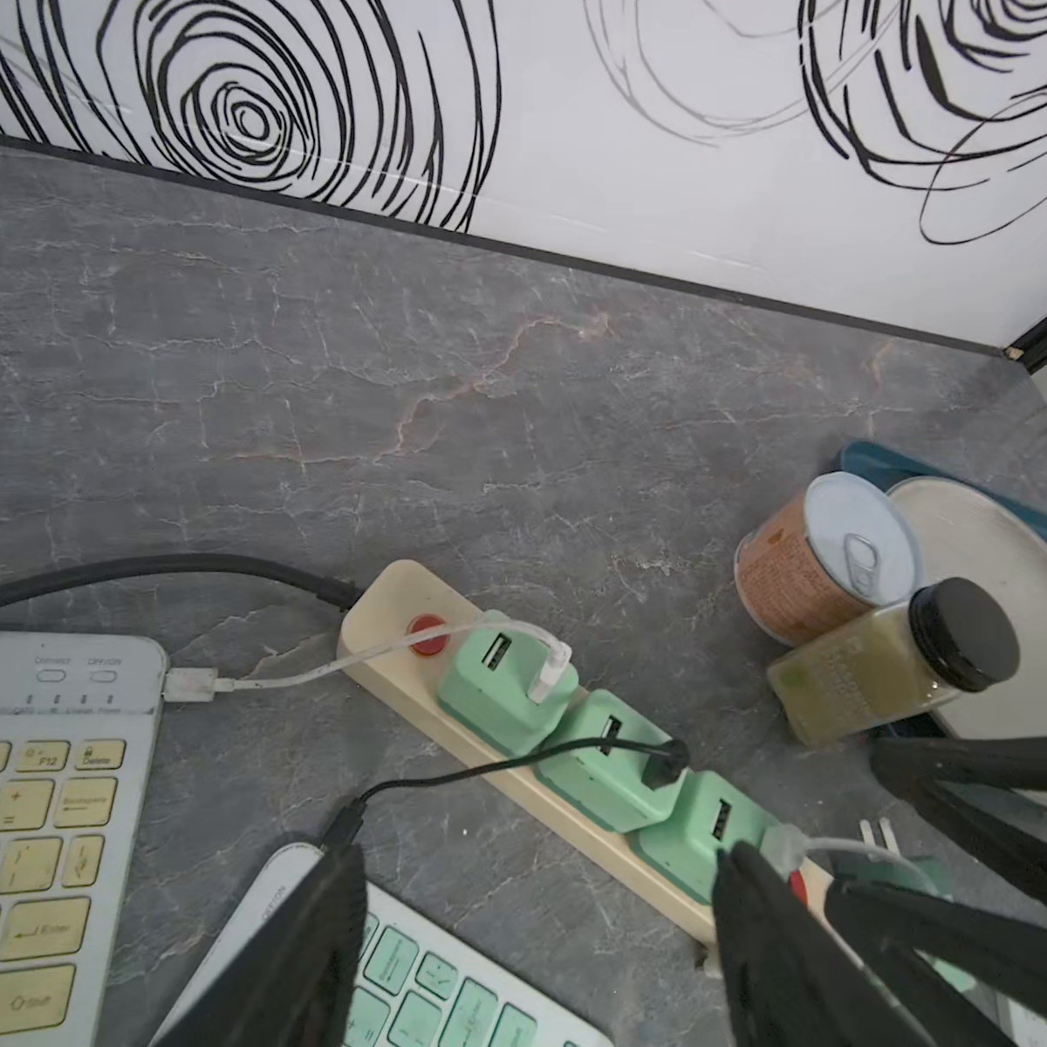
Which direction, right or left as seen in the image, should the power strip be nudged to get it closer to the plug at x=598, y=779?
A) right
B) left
A
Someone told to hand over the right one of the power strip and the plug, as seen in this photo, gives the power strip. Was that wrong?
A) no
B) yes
B
